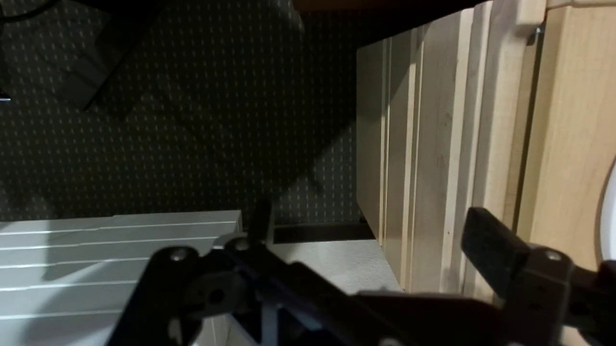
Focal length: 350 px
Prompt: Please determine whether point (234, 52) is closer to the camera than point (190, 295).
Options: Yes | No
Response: No

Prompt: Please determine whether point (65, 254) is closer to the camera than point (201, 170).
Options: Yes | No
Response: Yes

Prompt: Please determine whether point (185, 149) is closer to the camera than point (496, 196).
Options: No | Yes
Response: No

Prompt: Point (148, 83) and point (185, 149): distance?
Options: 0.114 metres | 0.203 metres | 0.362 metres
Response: 0.203 metres

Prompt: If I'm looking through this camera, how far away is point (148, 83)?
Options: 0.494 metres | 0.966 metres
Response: 0.966 metres

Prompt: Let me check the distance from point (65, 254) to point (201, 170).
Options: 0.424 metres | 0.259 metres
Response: 0.424 metres

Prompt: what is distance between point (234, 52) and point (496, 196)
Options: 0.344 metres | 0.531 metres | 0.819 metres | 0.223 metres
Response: 0.819 metres

